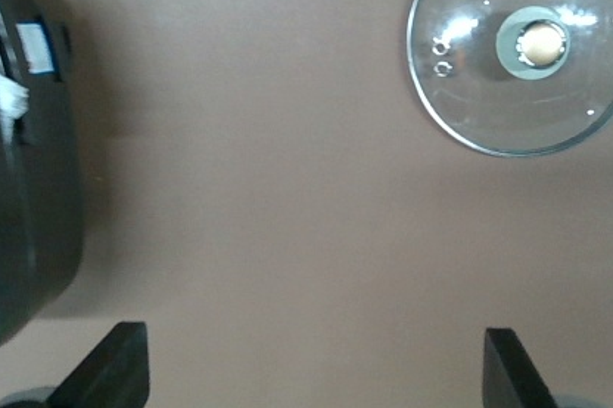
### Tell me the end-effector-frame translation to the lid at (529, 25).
6.8 inches to the right, 5.4 inches up, 14.7 inches forward

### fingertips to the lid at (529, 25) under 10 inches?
No

